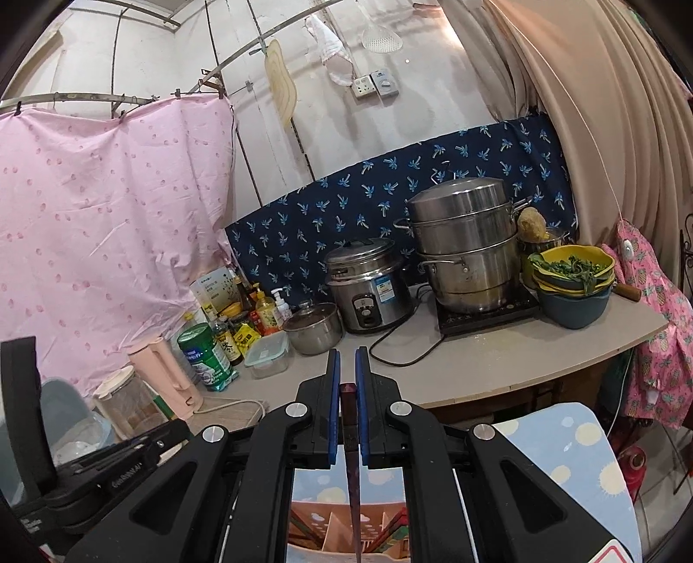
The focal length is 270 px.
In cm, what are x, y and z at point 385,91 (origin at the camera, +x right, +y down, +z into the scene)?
(14.7, -78.8, 84.0)

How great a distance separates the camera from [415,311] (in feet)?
2.885

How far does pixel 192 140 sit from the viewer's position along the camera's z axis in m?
0.870

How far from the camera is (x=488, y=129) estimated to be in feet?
2.393

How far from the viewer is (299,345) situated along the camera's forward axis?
0.824 metres

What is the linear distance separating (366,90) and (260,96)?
0.505 metres

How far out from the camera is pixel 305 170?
105.9cm

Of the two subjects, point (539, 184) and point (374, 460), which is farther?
point (539, 184)

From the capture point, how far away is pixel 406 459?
0.212 feet

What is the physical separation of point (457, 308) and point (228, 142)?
1.190 m

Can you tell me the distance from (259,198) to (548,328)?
1.218 meters

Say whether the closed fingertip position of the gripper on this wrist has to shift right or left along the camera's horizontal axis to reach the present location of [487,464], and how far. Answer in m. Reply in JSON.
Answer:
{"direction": "right", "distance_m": 0.035}

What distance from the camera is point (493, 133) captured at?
0.732 meters

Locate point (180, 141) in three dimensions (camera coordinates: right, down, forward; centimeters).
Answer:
(-68.5, -60.9, 81.0)

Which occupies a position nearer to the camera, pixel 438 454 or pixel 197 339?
pixel 438 454

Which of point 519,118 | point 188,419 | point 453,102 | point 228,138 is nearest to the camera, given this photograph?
point 188,419

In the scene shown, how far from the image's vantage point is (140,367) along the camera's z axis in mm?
523

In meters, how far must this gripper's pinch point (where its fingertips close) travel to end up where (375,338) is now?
0.685

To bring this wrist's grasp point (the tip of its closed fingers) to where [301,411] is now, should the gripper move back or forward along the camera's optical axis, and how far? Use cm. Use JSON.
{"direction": "back", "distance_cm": 5.3}

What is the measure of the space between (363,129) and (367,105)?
0.365 feet

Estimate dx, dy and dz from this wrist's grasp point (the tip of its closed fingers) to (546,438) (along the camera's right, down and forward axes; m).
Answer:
(0.328, 0.208, 0.175)

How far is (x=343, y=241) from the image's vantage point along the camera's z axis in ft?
3.373

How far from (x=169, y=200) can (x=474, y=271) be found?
41.80 inches

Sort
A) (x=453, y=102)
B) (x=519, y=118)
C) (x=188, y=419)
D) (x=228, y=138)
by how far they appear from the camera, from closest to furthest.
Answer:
1. (x=188, y=419)
2. (x=519, y=118)
3. (x=453, y=102)
4. (x=228, y=138)

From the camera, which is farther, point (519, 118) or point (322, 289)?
point (322, 289)

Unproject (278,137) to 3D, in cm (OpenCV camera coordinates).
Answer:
(-31.0, -68.1, 102.7)

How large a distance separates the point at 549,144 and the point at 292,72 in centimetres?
110.4
